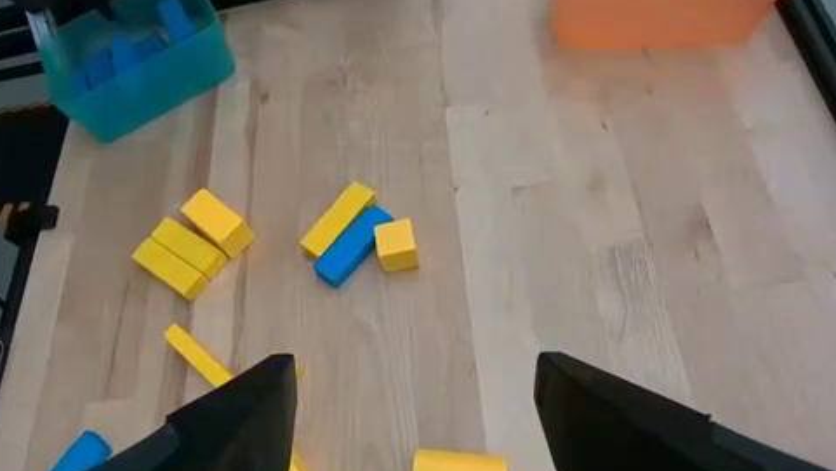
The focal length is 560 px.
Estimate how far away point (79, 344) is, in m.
0.496
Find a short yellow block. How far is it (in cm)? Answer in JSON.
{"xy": [160, 261], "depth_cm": 50.0}
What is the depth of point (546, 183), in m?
0.471
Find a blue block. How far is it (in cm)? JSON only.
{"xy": [353, 244], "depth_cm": 46.7}
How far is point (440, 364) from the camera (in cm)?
42.2
